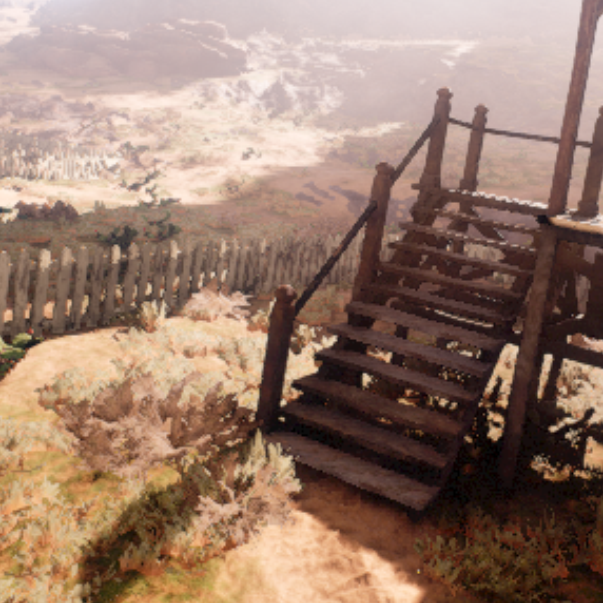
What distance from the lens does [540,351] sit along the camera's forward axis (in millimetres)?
7147

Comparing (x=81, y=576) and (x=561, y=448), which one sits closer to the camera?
(x=81, y=576)

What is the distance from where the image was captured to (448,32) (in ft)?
191

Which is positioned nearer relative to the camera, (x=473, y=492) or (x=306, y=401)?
(x=473, y=492)

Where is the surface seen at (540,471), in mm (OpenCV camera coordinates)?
(2278, 1588, 6251)

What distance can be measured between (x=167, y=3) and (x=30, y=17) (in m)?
11.2

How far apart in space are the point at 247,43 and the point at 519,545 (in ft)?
184

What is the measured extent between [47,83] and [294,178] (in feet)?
80.9

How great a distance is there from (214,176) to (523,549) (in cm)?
2515

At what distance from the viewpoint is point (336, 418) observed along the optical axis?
5999 mm

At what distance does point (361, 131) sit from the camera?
40065mm

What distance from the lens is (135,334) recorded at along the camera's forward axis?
8.75 m

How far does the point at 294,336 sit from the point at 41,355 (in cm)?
322

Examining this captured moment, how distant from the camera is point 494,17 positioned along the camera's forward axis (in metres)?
60.0

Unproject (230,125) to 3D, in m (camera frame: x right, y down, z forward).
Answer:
(-3.61, -9.75, 37.38)

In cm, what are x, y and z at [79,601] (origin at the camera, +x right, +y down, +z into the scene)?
(-113, 158, 415)

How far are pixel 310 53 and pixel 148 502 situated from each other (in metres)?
53.0

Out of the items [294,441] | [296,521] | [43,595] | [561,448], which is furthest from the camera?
[561,448]

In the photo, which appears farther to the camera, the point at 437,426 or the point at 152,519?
the point at 437,426

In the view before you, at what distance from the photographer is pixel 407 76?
4696 centimetres

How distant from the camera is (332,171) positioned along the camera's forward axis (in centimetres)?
2843

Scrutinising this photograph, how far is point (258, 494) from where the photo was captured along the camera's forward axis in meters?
4.80

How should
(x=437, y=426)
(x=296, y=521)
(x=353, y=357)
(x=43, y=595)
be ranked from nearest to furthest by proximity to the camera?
(x=43, y=595) → (x=296, y=521) → (x=437, y=426) → (x=353, y=357)
